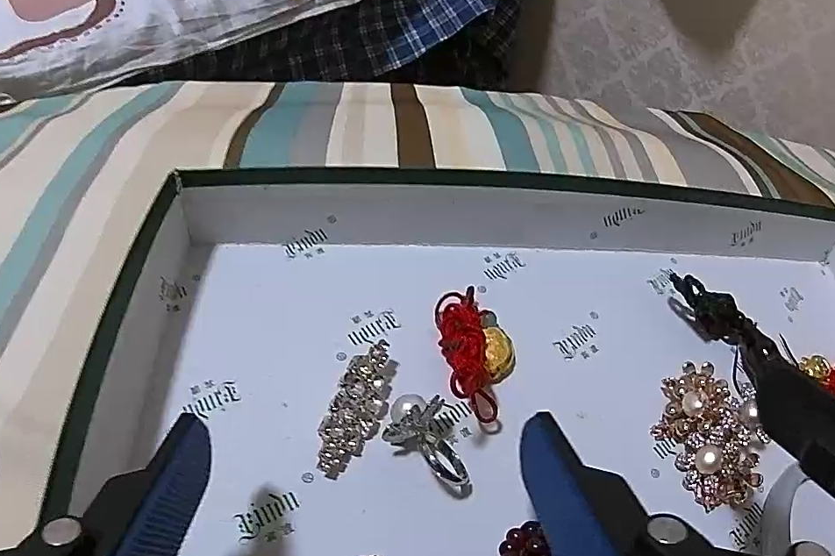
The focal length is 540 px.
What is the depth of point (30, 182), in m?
0.24
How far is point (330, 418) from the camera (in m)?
0.16
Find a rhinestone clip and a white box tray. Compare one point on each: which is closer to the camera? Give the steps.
Rhinestone clip: pixel (359, 414), depth ≈ 16.1 cm
White box tray: pixel (543, 230), depth ≈ 20.9 cm
Depths: 16.1 < 20.9
Answer: rhinestone clip
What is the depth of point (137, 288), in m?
0.16
